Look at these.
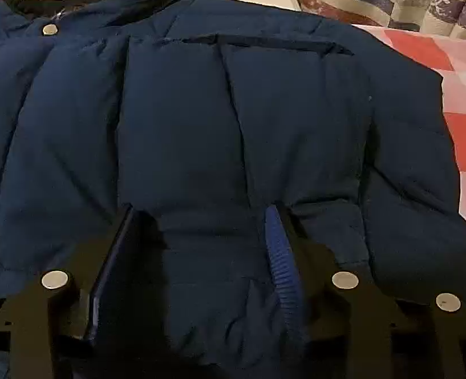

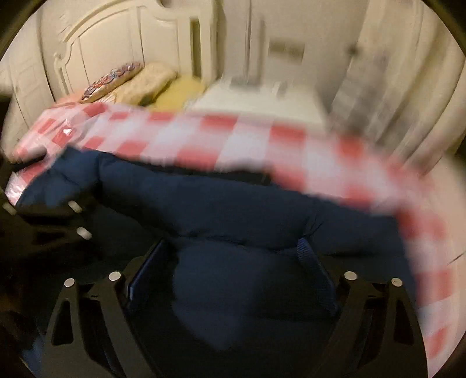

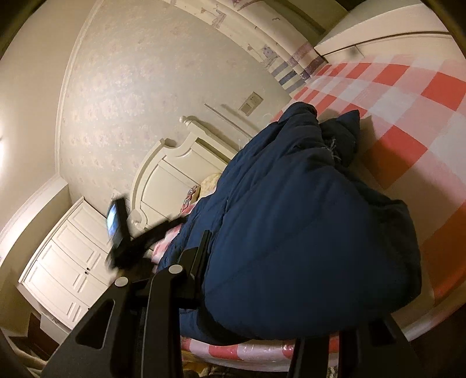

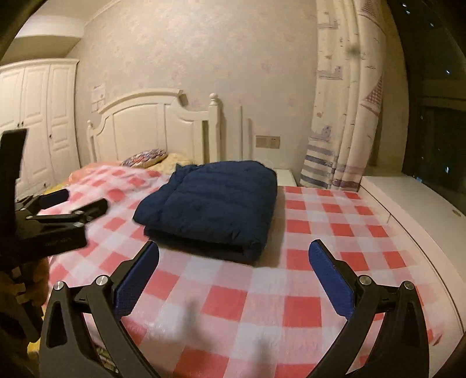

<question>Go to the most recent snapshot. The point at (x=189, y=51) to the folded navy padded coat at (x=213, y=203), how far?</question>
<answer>Straight line: 1.389 m.</answer>
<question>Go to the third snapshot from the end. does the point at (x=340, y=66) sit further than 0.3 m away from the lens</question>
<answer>yep</answer>
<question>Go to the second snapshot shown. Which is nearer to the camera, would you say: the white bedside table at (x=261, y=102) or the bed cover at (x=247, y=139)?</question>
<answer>That's the bed cover.</answer>
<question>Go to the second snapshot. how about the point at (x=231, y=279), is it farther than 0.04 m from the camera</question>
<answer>yep</answer>
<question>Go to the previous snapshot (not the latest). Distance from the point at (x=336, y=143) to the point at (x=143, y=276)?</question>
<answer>Roughly 0.298 m in a straight line.</answer>
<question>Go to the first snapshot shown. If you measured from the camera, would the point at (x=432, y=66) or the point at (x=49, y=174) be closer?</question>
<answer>The closer one is the point at (x=49, y=174).</answer>
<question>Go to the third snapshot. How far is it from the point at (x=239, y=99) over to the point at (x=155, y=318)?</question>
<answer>I get 1.322 m.</answer>
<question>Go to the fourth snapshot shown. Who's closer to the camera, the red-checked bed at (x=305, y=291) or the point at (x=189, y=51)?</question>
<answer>The red-checked bed at (x=305, y=291) is nearer.</answer>
